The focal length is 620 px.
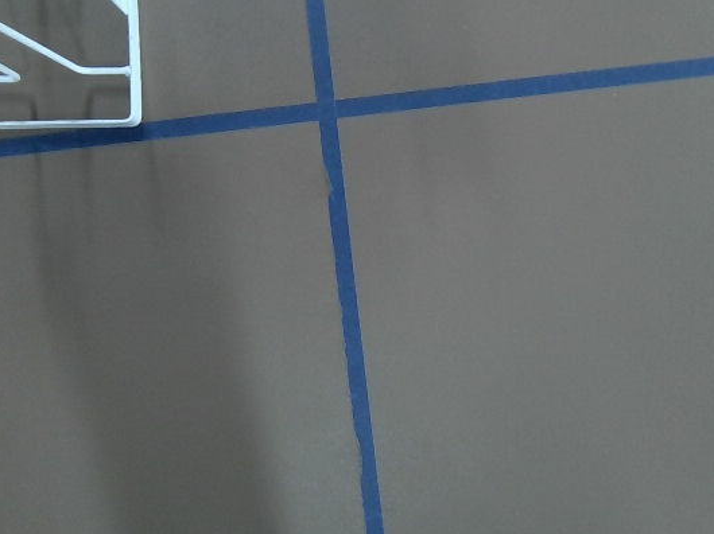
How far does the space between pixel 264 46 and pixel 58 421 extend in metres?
0.23

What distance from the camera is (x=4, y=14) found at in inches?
12.58

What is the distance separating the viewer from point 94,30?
0.32 meters

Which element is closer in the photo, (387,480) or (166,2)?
(166,2)

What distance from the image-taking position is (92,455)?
0.34 metres

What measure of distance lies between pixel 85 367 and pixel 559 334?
0.26 meters

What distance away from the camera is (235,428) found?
13.56 inches

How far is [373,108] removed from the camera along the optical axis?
0.33 m

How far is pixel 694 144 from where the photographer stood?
13.52 inches

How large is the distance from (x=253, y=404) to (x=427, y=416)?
0.10 m

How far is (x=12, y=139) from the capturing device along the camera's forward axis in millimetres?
326

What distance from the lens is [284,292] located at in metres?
0.34

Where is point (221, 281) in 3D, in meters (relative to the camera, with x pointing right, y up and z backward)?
(-0.074, -0.008, -0.338)

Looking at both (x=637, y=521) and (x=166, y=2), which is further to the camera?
(x=637, y=521)

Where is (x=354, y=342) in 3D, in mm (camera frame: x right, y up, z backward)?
(-1, -41, -344)

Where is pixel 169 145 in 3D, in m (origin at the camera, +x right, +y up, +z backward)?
(-0.101, 0.065, -0.330)

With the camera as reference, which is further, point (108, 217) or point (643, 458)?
point (643, 458)

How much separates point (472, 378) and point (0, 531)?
0.897 ft

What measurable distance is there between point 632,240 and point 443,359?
0.12m

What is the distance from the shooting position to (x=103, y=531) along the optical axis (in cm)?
34.5

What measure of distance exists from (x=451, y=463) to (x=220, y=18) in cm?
27.4
